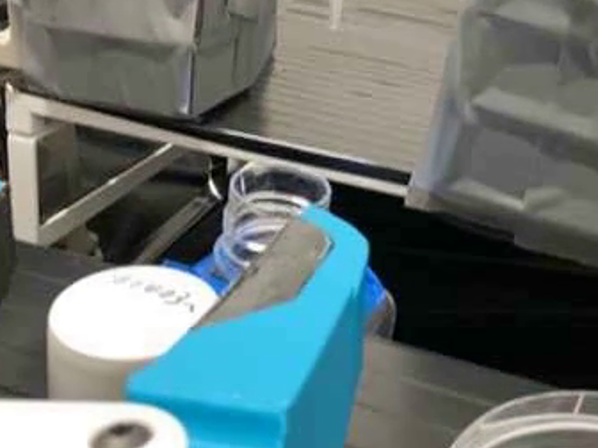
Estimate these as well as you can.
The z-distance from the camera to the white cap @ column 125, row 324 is 18.3 cm.
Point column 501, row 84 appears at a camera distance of 28.2 cm.
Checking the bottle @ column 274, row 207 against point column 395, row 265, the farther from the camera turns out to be point column 395, row 265.
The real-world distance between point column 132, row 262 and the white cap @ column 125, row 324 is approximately 38.5 cm.
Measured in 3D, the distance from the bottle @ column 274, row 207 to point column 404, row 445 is 9.7 cm.
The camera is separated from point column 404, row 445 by 19.1 cm.
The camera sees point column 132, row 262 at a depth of 56.0 cm.
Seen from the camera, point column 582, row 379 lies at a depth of 52.3 cm.
